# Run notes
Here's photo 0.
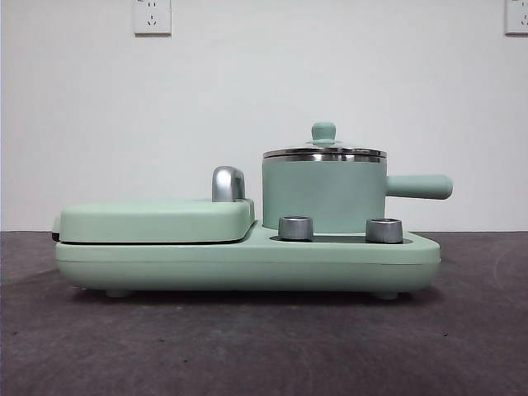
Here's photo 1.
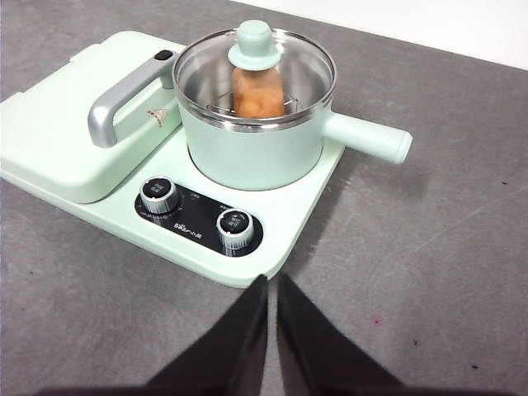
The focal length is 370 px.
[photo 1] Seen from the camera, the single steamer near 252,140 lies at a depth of 33.1 cm.
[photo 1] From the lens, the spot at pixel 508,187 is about 46.7 cm away.
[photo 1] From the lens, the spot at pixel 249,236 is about 33.6 cm away.
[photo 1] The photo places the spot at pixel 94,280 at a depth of 37.6 cm.
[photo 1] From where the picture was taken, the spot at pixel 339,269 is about 39.1 cm away.
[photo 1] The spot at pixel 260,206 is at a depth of 37.2 cm.
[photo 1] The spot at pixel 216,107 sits 41.1 cm from the camera.
